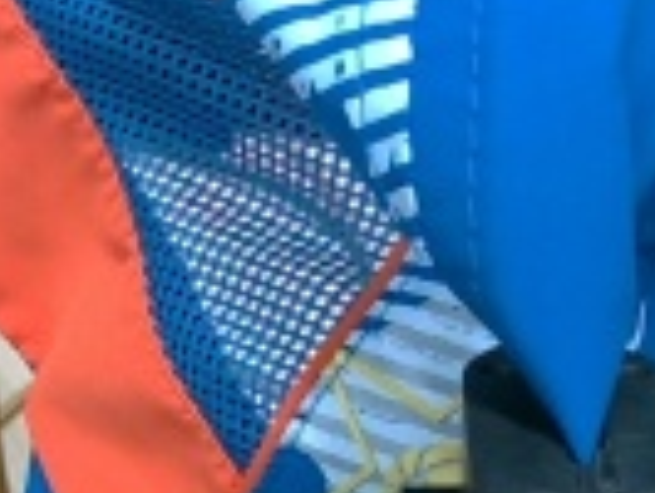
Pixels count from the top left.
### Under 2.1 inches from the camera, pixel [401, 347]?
no

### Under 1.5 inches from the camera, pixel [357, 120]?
no

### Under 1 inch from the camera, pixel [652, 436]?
no

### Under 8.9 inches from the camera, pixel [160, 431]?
yes

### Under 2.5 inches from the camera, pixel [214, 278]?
no

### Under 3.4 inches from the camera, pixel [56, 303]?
no

